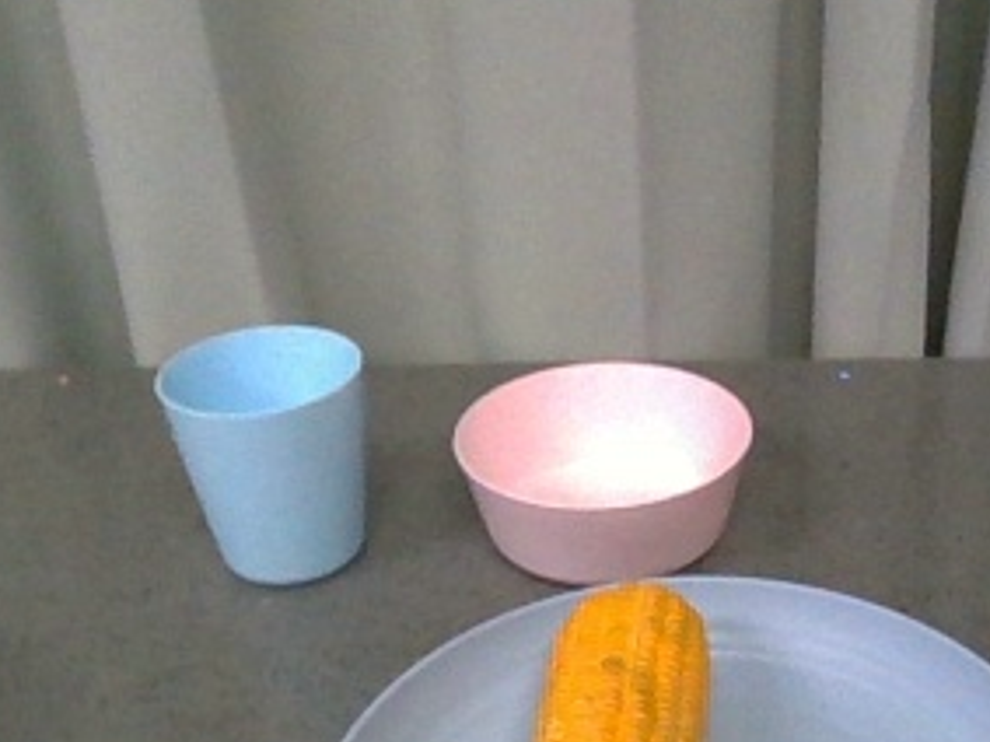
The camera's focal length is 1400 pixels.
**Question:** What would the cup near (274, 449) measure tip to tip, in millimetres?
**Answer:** about 105 millimetres

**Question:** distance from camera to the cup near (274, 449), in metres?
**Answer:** about 0.508 metres

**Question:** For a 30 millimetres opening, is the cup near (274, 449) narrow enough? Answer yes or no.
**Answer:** no

